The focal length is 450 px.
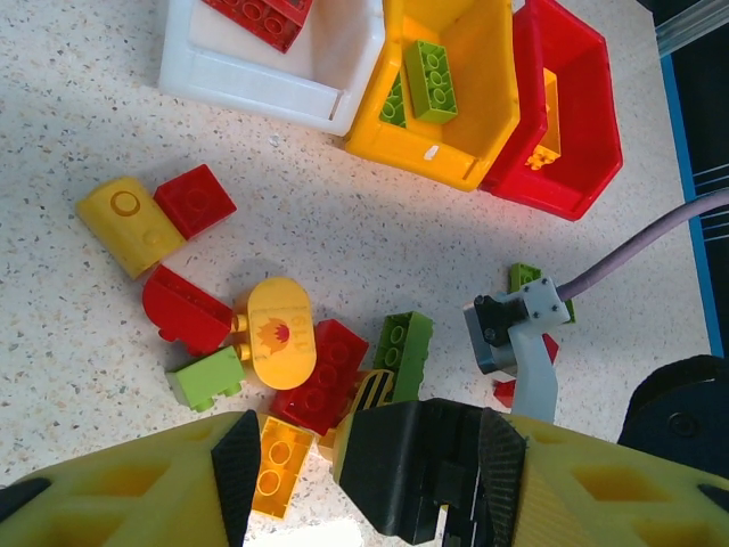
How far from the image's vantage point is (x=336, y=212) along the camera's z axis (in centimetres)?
32.2

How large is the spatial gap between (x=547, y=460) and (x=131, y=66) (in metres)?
0.300

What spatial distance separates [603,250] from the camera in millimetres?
510

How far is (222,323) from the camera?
230mm

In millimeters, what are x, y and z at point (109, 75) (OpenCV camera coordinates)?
(-148, -115, 256)

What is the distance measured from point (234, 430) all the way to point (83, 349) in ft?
0.622

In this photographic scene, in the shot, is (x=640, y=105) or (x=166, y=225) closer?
(x=166, y=225)

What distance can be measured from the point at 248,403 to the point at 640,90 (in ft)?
2.327

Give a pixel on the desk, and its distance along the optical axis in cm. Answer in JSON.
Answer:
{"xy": [91, 376], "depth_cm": 22.4}

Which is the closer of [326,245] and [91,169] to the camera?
[91,169]

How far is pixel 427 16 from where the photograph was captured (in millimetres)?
397

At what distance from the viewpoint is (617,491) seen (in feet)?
0.224

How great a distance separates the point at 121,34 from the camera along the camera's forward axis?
0.263 metres

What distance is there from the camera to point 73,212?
23.3cm

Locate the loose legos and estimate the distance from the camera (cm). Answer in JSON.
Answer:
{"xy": [281, 331], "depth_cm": 25.0}

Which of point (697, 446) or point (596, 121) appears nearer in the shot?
point (697, 446)

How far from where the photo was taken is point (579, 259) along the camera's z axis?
1.576 ft

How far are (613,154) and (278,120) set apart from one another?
0.307 meters

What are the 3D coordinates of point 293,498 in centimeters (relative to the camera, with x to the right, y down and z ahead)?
(-4.3, 13.7, 26.7)
